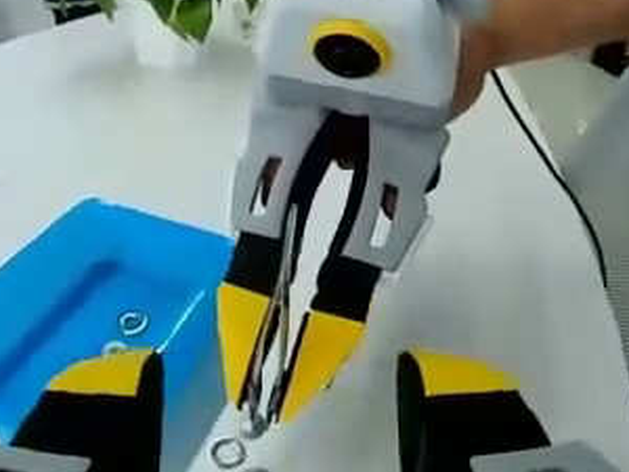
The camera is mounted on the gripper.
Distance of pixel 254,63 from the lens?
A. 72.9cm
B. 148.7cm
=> A
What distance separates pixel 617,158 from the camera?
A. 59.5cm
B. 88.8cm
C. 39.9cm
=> C
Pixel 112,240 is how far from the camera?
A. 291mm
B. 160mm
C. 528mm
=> A
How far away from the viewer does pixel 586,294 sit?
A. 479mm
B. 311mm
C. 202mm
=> B
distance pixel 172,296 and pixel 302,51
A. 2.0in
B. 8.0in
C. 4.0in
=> B
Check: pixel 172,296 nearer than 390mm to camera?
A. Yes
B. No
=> A
